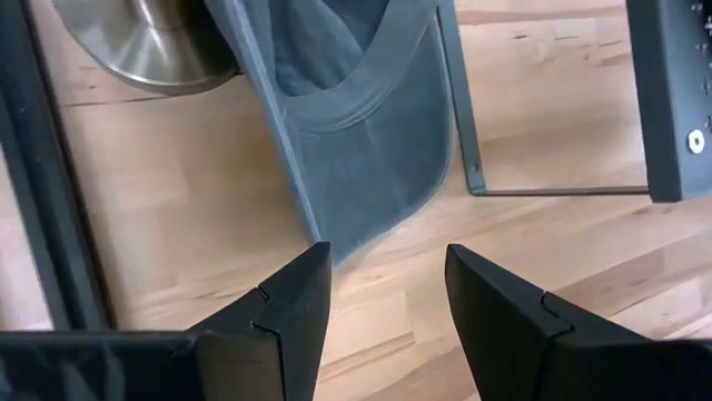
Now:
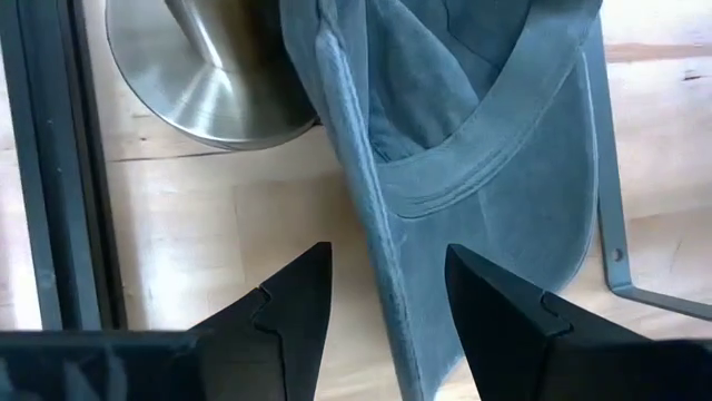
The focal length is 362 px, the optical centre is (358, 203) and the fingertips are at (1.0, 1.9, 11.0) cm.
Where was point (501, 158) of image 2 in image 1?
[381, 95]
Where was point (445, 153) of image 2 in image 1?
[339, 91]
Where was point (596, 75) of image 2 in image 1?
[451, 33]
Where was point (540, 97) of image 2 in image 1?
[406, 48]
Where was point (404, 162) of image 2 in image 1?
[306, 96]
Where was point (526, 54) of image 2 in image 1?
[394, 15]
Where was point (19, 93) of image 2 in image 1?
out of view
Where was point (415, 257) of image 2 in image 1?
[316, 168]
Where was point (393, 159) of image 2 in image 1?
[296, 95]
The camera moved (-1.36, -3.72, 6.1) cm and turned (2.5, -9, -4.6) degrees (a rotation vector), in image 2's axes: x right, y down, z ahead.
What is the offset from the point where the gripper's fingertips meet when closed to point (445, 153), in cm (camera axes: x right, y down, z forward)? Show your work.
Same point in image 1: (339, 91)
Lens distortion: small
With the camera's turn undone = (339, 91) rotated by (-2.5, 9, 4.6) degrees = (404, 109)
Disparity in y = 109 - 153 = -44 px
Pixels from centre = 109 - 203 = -94 px
Depth = (focal length * move down - pixels from centre * move ahead) / disparity = (362 * (-3.72) - (-94) * 6.1) / (-44) = (-1346.64 - (-573.4)) / (-44) = -773.24 / (-44) = 17.6 cm
Right of the camera = (x - centre x) * depth / focal length = (445 - 358) * 17.6 / 362 = 4.2 cm
Down from the camera = (y - centre y) * depth / focal length = (153 - 203) * 17.6 / 362 = -2.4 cm
From the fingertips = (right, down, depth) - fingertips = (4.2, -2.4, 17.6) - (1.0, 1.9, 11.0) = (3.2, -4.3, 6.6) cm
Between the fingers? no
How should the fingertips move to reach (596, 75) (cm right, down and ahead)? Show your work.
Same point in image 1: (451, 33)
Lens distortion: small
With the camera's turn undone = (451, 33) rotated by (-2.5, 9, 4.6) degrees = (526, 53)
Disparity in x = 526 - 596 = -70 px
Pixels from centre = 526 - 358 = 168 px
Depth = (focal length * move right - pixels from centre * move ahead) / disparity = (362 * (-1.36) - 168 * 6.1) / (-70) = (-492.32 - 1024.8) / (-70) = -1517.12 / (-70) = 21.7 cm
Right of the camera: about 14.6 cm
Down from the camera: about -7.8 cm
From the fingertips = (right, down, depth) - fingertips = (14.6, -7.8, 21.7) - (1.0, 1.9, 11.0) = (13.6, -9.7, 10.7) cm
Between the fingers? no
